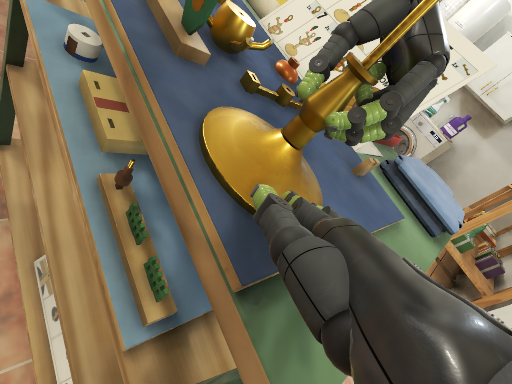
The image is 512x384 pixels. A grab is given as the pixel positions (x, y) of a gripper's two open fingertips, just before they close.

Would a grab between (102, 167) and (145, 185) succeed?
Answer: Yes

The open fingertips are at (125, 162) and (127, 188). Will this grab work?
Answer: Yes

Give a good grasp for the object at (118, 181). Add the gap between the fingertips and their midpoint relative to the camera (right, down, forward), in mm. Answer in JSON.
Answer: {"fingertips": [[107, 171], [142, 178]], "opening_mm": 46, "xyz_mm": [-183, -23, 389]}

